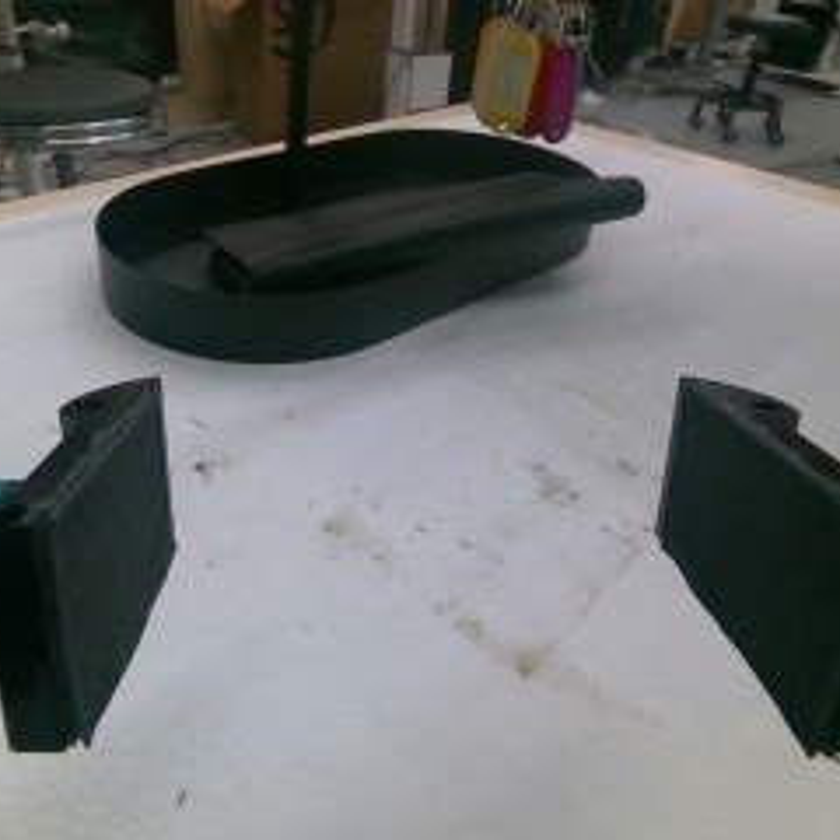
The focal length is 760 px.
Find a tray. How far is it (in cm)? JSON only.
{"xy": [187, 306], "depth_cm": 29.4}
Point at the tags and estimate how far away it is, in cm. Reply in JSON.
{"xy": [526, 82], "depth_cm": 37.5}
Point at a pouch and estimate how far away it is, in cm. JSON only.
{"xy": [397, 225], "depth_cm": 31.7}
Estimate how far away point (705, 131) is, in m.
3.030
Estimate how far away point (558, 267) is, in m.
0.402
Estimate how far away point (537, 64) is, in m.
0.370
